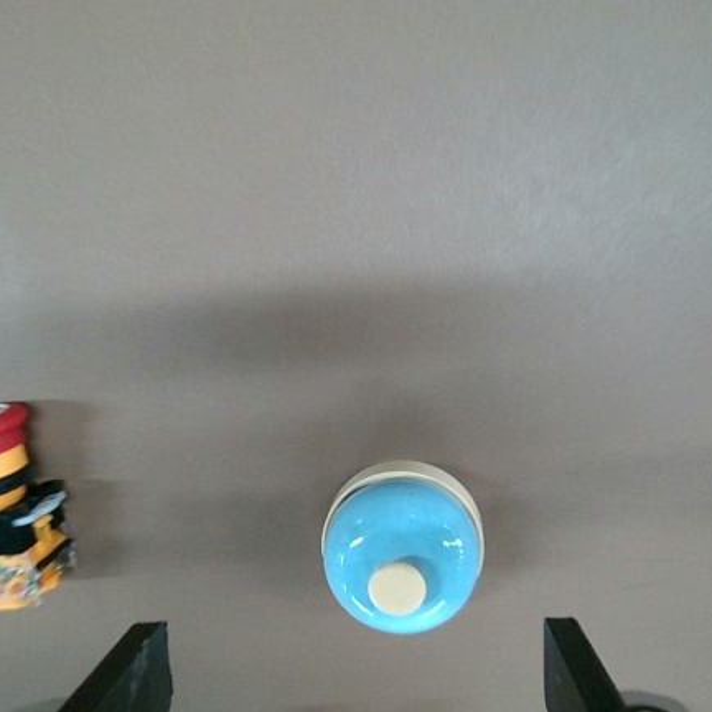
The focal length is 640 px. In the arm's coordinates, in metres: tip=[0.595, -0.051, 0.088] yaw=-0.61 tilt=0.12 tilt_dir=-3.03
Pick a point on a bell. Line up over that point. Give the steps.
Bell: pixel (402, 552)
Where the gripper would land: (379, 536)
Offset right in the picture ~ 0.008 m
Offset up in the picture ~ -0.005 m
Picture right, in the arm's axes = (cos(yaw), sin(yaw)) = (cos(-0.61), sin(-0.61)) = (0.820, -0.573)
Picture up, in the arm's axes = (-sin(yaw), cos(yaw)) = (0.573, 0.820)
Move = offset right * picture right + offset up * picture up = 0.008 * (0.820, -0.573) + (-0.005) * (0.573, 0.820) = (0.004, -0.009) m
Target = tip + move = (0.595, -0.051) + (0.004, -0.009) = (0.599, -0.060) m
Distance to move = sqrt(0.004**2 + (-0.009)**2) = 0.010 m
Lined up to begin with (within 0.02 m)? 0.010 < 0.02, so yes
